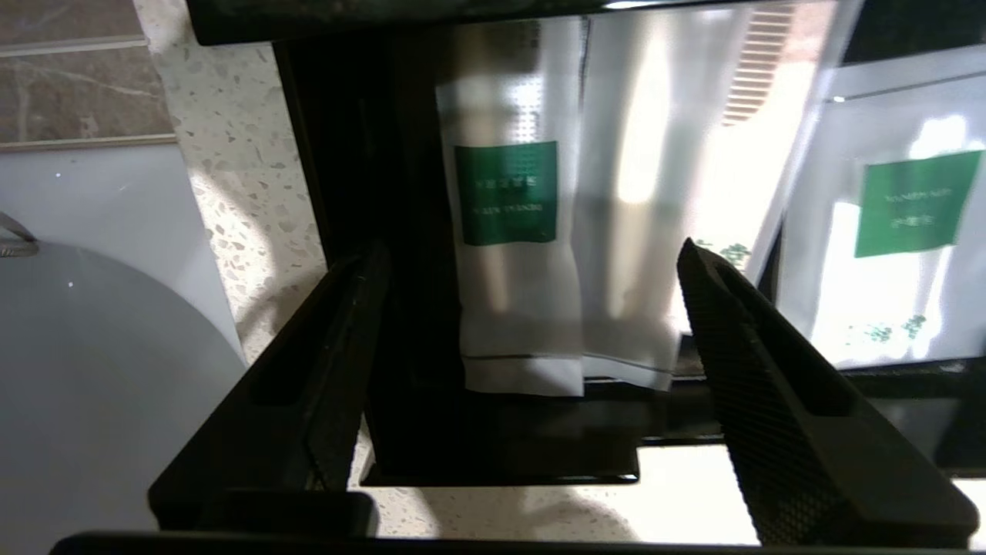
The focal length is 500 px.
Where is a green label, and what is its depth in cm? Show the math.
Location: (508, 174)
Endpoints: (505, 145), (510, 242)
Span in the image = √((510 - 505)² + (242 - 145)²) = 97 px
Physical span ≈ 2.8 cm
Distance from the camera = focal length · physical span / span in the image = 500 · 2.8 / 97 = 14.4 cm
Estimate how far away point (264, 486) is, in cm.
6.1
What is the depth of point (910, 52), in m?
0.130
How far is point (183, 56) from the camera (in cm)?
15.6
